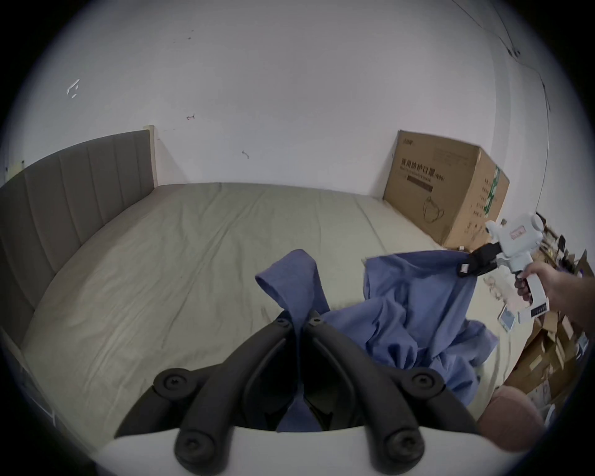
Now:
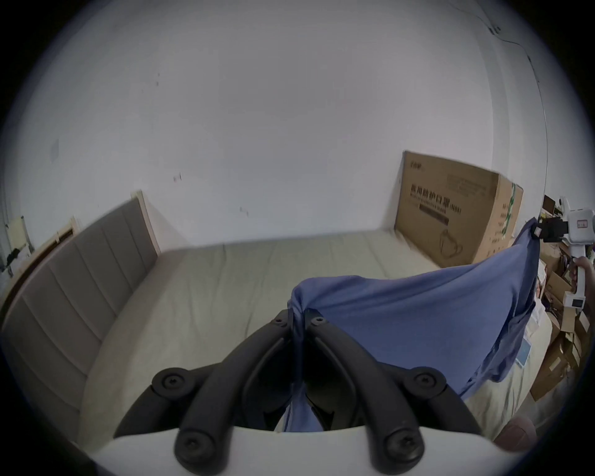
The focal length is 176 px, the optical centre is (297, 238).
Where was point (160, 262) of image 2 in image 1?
[153, 192]
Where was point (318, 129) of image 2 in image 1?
[324, 95]
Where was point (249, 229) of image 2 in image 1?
[246, 172]
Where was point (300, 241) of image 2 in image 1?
[292, 189]
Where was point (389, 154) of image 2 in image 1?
[385, 129]
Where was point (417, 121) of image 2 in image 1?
[415, 108]
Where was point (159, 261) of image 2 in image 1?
[154, 191]
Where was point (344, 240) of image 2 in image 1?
[334, 195]
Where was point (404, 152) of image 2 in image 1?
[399, 131]
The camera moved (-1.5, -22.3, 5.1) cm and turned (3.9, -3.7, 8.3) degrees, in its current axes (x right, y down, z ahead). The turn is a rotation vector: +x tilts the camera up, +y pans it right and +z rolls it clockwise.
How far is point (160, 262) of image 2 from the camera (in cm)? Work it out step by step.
Same point in image 1: (153, 192)
Lens distortion: too large to triangulate
Depth by eye: about 76.5 cm
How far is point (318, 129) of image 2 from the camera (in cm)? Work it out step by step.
Same point in image 1: (324, 95)
Lens distortion: too large to triangulate
Depth by eye: about 75.3 cm
